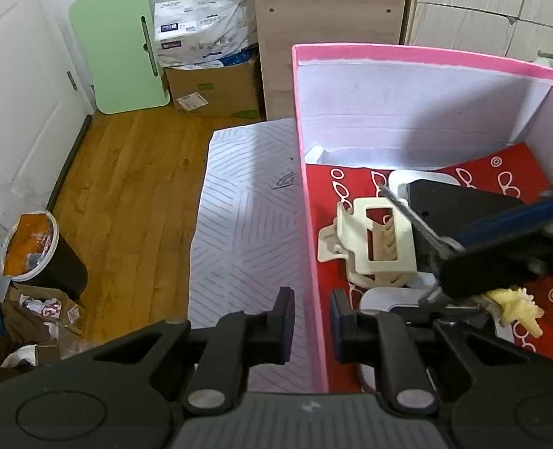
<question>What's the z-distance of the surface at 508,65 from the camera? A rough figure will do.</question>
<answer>Around 179 millimetres</answer>
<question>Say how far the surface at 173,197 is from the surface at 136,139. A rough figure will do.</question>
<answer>Around 376 millimetres</answer>
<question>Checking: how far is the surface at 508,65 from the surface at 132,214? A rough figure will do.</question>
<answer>Around 1119 millimetres</answer>
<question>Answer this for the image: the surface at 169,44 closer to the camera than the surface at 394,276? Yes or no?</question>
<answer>No</answer>
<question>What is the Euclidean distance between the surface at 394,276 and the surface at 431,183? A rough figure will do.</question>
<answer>Around 74 millimetres</answer>
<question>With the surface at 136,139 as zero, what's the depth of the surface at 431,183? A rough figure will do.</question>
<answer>Around -1088 millimetres</answer>
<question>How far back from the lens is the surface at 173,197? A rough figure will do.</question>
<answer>Around 1124 millimetres</answer>
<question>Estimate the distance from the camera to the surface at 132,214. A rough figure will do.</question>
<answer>Around 1105 millimetres</answer>
